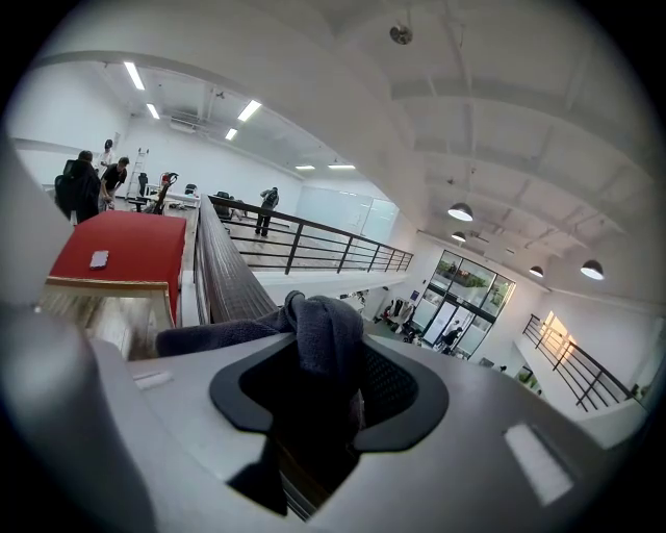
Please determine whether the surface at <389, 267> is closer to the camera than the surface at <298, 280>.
No

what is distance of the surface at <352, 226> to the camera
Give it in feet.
About 17 ft

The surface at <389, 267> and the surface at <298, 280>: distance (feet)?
About 13 ft

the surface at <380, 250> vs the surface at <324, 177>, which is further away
The surface at <324, 177>

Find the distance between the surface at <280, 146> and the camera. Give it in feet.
About 17 ft

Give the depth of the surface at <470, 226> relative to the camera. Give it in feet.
About 15 ft

